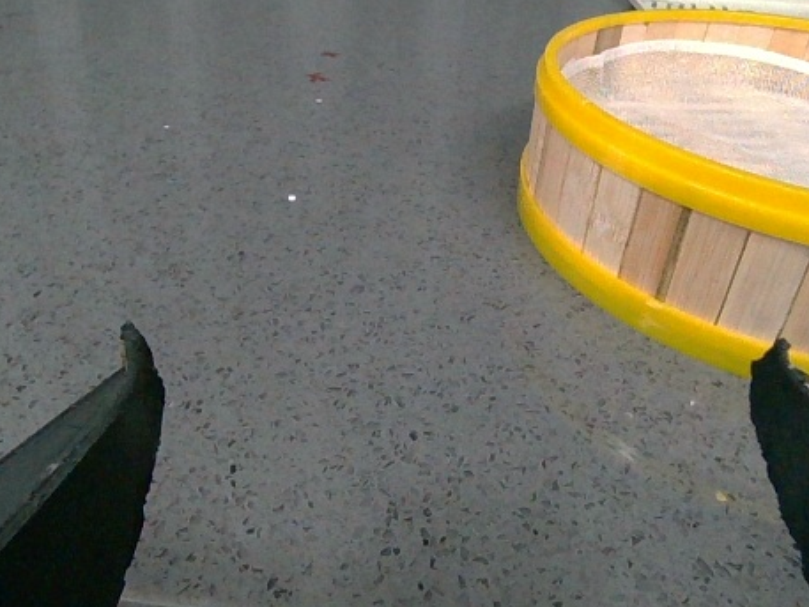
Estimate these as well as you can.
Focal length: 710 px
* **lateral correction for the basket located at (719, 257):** Right.
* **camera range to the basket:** 0.221 meters.
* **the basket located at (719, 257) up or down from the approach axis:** Down.
